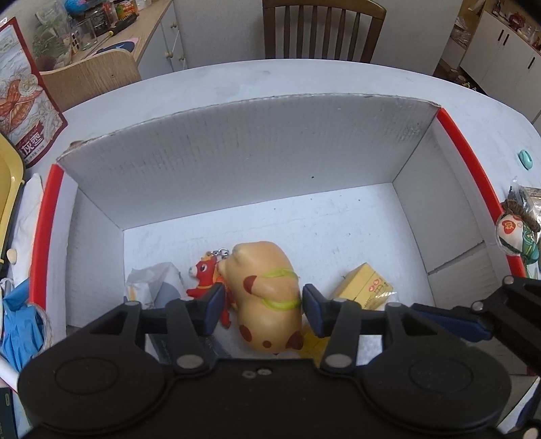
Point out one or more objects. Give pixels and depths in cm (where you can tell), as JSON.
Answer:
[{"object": "chair", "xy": [313, 32], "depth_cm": 71.3}, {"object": "tan spotted animal toy", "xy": [266, 297], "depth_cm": 13.6}, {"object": "blue glove", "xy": [20, 320]}, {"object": "yellow packet", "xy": [366, 287], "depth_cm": 16.2}, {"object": "red snack bag", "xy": [26, 111]}, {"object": "white cardboard box", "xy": [254, 162], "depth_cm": 17.4}]

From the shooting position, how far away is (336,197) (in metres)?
0.225

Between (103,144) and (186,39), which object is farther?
(186,39)

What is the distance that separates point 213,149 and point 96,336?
0.421 feet

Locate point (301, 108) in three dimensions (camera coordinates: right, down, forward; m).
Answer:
(0.022, -0.073, 0.138)

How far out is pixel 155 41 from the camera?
405 millimetres

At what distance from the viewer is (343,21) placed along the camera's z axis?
659mm

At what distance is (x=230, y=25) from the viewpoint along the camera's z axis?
0.717 metres

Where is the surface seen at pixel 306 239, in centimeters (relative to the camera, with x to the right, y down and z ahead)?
(3.5, 0.8, 21.0)

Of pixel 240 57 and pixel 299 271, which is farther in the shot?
pixel 240 57

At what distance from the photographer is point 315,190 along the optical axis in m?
0.223

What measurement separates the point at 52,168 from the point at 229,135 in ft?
0.394

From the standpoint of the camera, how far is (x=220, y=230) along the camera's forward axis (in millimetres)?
212

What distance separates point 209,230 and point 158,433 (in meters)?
0.184

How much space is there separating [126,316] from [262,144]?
12.9cm

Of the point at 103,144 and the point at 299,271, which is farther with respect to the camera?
the point at 299,271

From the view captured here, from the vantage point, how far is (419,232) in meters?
0.199

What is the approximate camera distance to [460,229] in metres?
0.145
